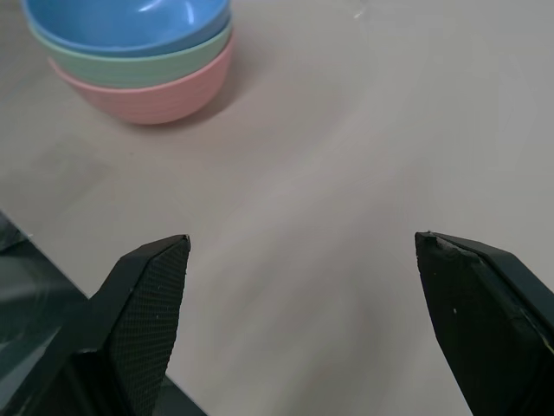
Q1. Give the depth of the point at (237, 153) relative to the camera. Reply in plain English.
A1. Looking through the camera, the point at (237, 153) is about 0.257 m away.

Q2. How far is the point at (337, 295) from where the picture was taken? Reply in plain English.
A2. In camera coordinates, the point at (337, 295) has a depth of 0.203 m.

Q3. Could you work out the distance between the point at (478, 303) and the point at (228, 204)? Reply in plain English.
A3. From the point at (478, 303) to the point at (228, 204) it is 0.182 m.

